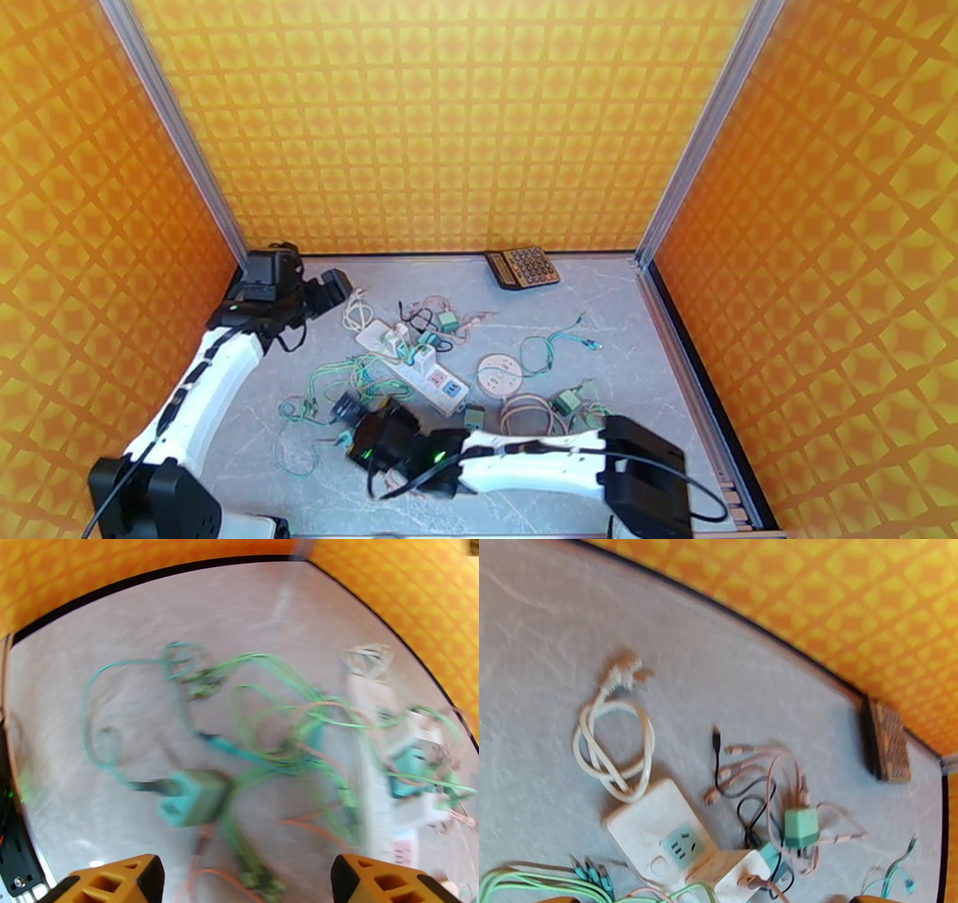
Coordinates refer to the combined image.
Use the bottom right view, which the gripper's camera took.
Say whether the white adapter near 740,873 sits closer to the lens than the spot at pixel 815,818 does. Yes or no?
Yes.
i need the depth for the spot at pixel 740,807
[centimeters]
38.2 cm.
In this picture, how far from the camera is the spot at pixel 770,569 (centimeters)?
40.5 cm.
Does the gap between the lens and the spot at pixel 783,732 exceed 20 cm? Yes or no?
Yes.
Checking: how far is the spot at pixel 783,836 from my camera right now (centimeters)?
40.1 cm.
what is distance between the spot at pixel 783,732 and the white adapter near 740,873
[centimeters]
22.9 cm.
